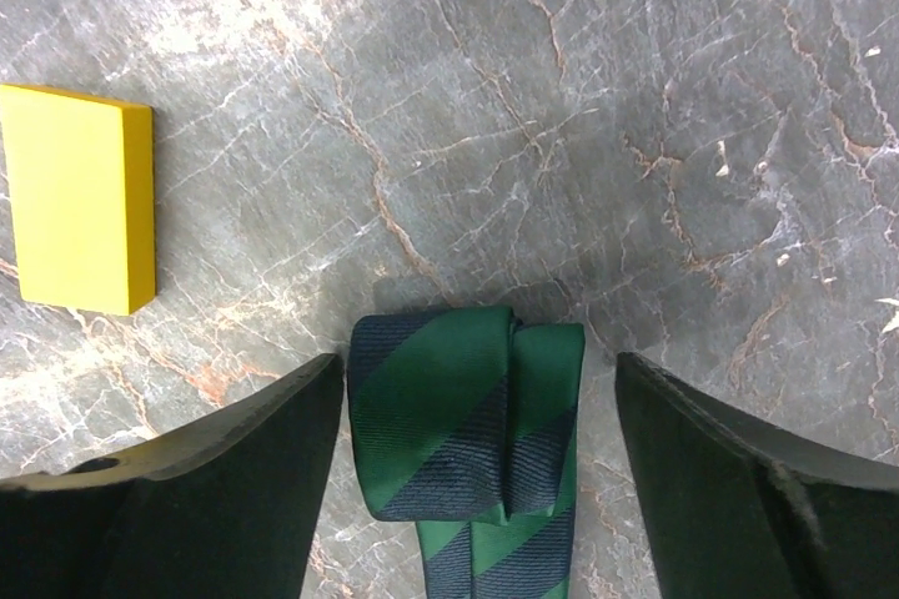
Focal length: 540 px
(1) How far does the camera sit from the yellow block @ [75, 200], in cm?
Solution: 12.2
